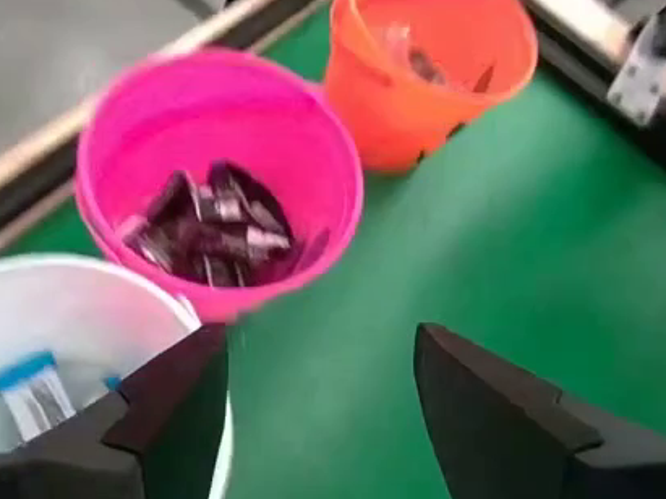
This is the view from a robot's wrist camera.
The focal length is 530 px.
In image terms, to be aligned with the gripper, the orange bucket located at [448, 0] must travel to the left.
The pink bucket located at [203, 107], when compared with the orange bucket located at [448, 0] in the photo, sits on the left.
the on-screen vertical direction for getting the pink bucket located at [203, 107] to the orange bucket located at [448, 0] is up
